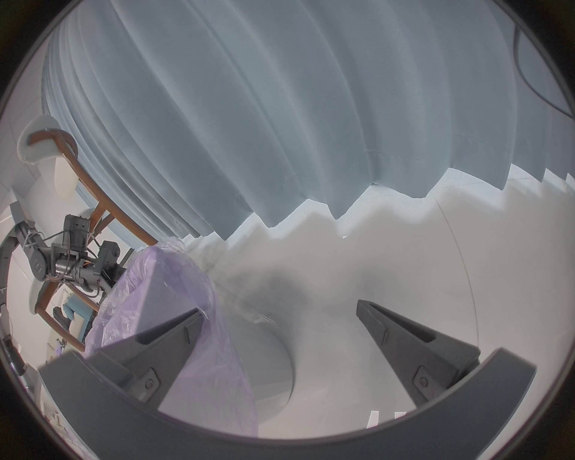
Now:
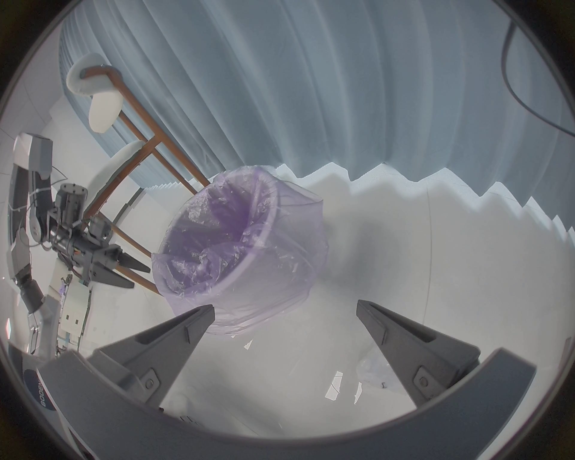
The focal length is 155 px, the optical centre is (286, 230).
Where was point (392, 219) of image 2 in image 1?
[406, 262]
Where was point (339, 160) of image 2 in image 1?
[315, 193]
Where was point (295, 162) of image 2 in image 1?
[261, 209]
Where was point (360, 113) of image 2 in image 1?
[324, 122]
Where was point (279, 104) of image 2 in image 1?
[220, 140]
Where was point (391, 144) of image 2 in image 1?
[376, 157]
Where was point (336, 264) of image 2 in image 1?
[335, 353]
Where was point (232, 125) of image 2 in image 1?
[181, 178]
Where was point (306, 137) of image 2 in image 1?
[265, 175]
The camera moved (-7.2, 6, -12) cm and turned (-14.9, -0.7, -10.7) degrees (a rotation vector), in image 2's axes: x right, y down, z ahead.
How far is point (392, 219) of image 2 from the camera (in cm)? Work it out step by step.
Same point in image 1: (406, 262)
Lens distortion: too large to triangulate
Depth by eye ≈ 35.1 cm
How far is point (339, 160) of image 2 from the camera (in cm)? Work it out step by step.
Same point in image 1: (315, 193)
Lens distortion: too large to triangulate
Depth by eye ≈ 49.3 cm
